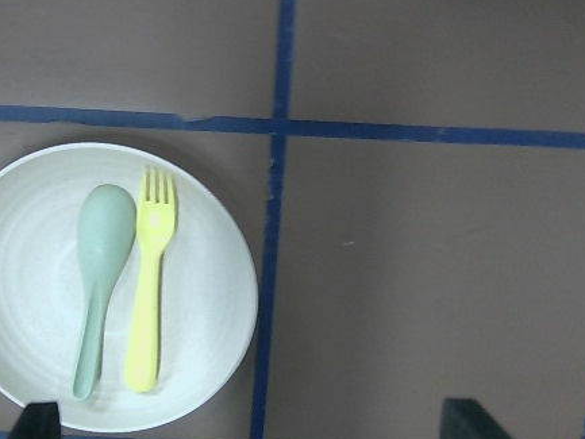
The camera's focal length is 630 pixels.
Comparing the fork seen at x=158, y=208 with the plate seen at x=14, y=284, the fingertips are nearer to the fork.
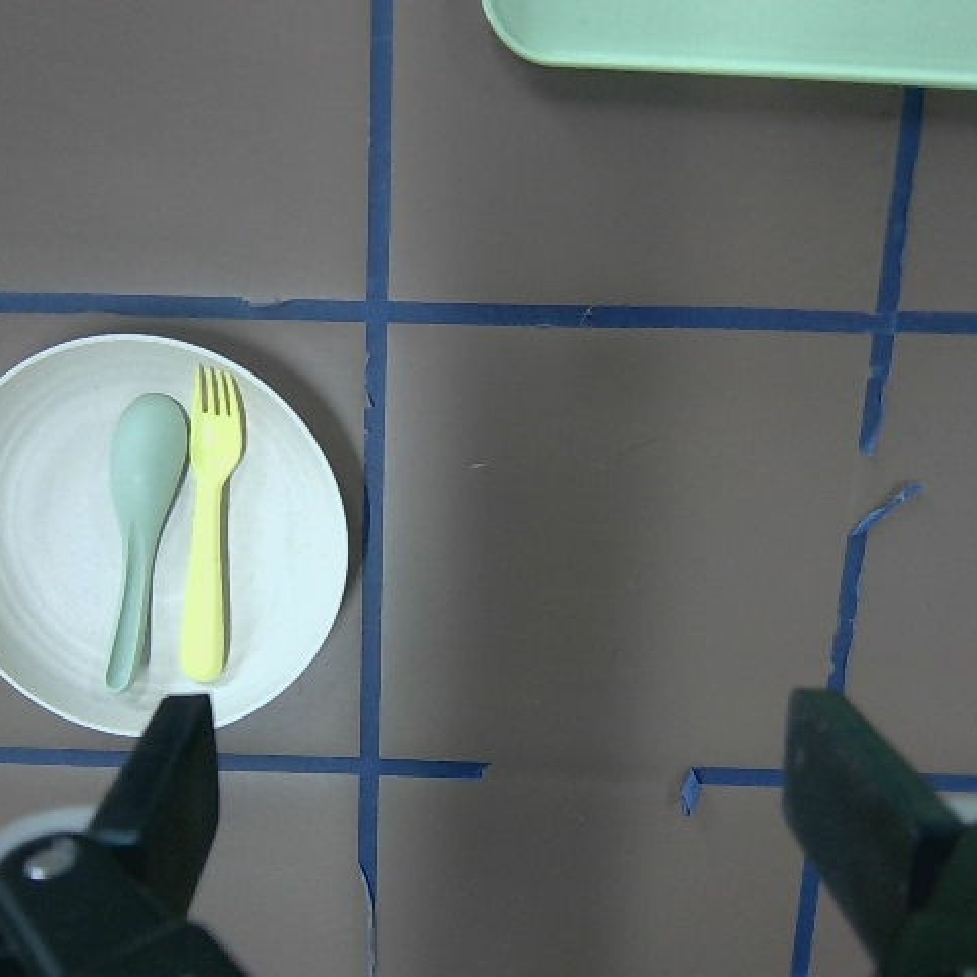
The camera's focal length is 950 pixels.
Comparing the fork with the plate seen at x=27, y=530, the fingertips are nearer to the fork.
